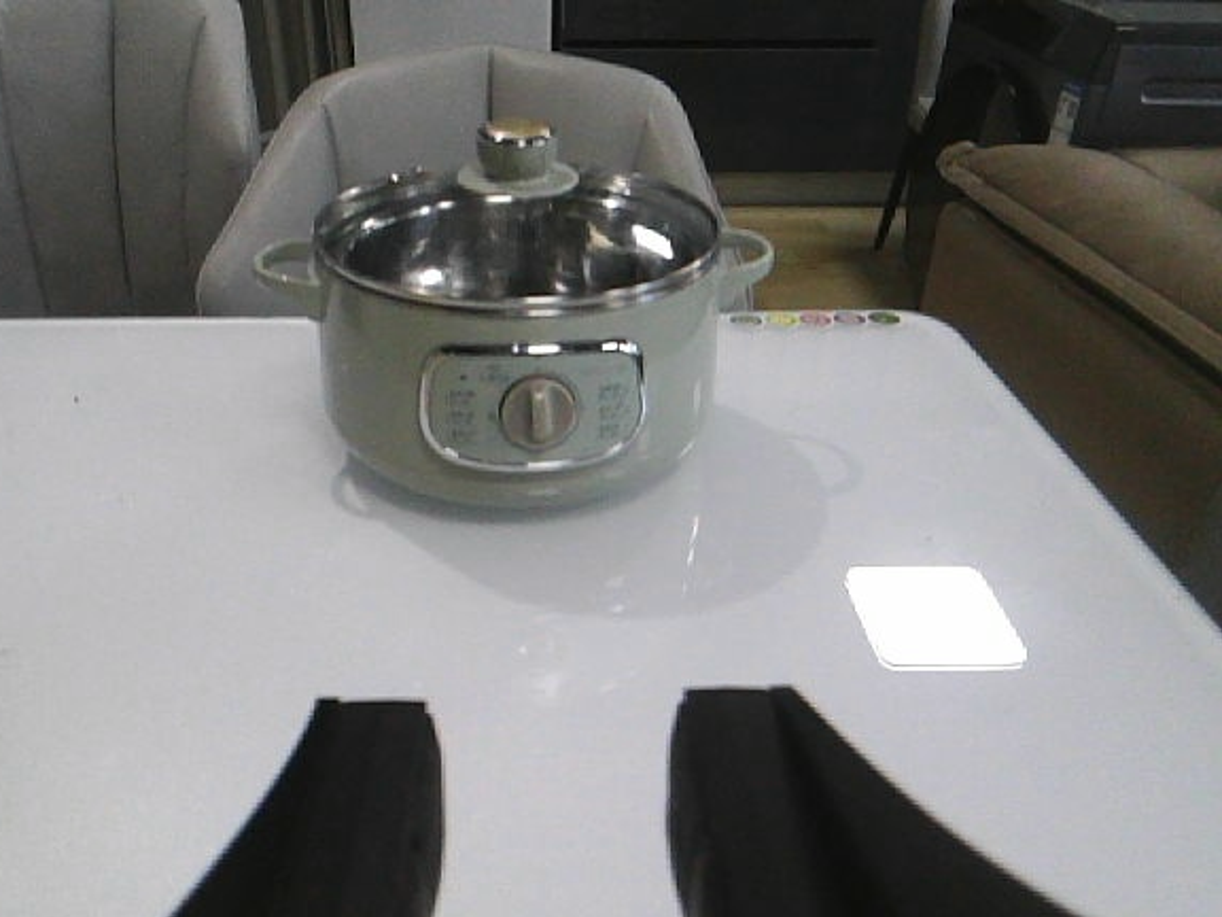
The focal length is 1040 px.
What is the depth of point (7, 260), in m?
1.444
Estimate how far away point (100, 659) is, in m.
0.509
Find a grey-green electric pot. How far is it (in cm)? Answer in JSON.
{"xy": [514, 306], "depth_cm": 52.1}
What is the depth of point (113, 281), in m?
1.485
